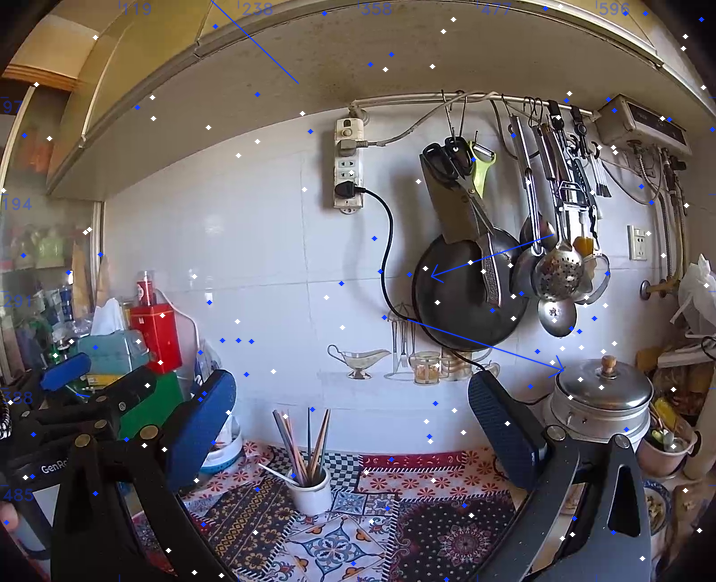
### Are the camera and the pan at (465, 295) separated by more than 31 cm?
Yes

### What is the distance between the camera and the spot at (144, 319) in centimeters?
60.0 cm

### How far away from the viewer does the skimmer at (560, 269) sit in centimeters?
37.9 cm

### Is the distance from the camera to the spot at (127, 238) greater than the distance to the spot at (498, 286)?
Yes

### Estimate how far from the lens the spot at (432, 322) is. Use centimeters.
48.2 cm

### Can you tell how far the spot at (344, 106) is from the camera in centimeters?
50.7 cm

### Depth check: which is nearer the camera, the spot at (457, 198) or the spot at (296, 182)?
The spot at (457, 198)

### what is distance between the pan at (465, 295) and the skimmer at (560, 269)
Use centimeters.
18.6 cm

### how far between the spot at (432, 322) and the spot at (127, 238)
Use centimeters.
96.1 cm

